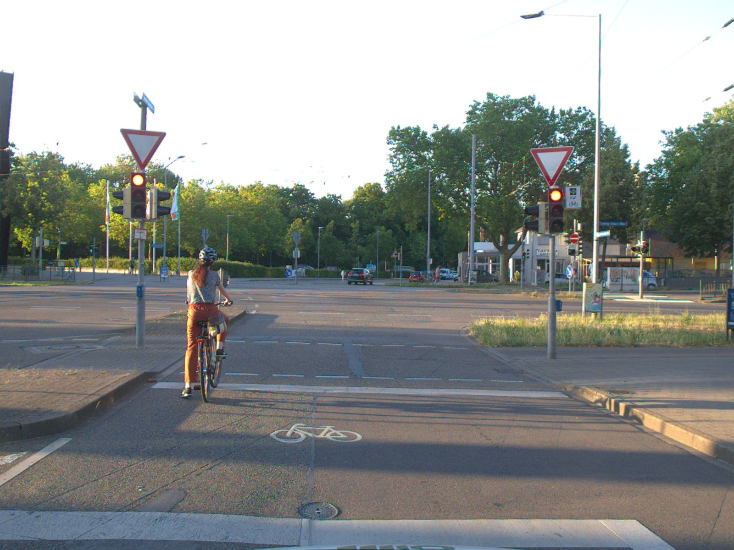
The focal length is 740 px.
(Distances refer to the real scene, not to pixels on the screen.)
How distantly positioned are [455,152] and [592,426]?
58073 millimetres

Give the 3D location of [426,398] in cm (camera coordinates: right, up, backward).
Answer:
(76, -150, -948)

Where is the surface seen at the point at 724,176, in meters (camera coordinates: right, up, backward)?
(28.78, 7.57, -60.06)

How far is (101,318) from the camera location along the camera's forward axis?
21.3 metres

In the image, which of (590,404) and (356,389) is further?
(356,389)

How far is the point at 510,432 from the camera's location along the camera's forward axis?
7.52 meters

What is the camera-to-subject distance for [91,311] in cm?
2362

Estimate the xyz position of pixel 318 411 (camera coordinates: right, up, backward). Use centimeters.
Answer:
(-54, -146, -827)

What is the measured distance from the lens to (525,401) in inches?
368

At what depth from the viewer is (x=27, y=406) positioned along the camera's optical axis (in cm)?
742

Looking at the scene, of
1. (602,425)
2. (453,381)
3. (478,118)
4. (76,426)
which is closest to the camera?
(76,426)

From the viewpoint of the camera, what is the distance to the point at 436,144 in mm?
68569

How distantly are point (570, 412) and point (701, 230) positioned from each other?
60494mm

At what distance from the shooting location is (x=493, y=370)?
41.9ft

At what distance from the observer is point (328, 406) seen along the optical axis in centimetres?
874

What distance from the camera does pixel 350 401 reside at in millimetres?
9026

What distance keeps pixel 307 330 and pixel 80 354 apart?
668cm

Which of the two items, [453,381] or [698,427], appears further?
[453,381]

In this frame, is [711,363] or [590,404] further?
[711,363]

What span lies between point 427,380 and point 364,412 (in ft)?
9.45

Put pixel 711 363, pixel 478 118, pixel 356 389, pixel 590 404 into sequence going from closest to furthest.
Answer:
pixel 590 404, pixel 356 389, pixel 711 363, pixel 478 118

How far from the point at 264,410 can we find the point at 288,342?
24.6 ft

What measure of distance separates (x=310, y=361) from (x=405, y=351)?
8.55 feet
